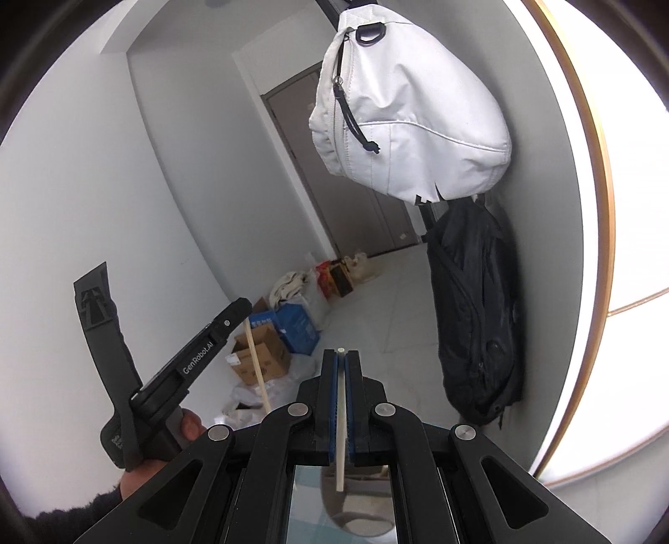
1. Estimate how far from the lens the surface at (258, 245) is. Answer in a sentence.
The surface at (258, 245) lies at roughly 174.9 centimeters from the camera.
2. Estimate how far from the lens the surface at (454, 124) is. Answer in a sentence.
The surface at (454, 124) lies at roughly 18.4 centimeters from the camera.
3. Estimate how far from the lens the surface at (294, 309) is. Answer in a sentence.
The surface at (294, 309) lies at roughly 149.7 centimeters from the camera.
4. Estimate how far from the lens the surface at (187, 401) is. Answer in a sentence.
The surface at (187, 401) lies at roughly 96.6 centimeters from the camera.
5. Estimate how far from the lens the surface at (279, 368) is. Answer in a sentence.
The surface at (279, 368) lies at roughly 120.1 centimeters from the camera.
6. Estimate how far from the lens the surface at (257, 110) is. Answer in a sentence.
The surface at (257, 110) lies at roughly 199.2 centimeters from the camera.
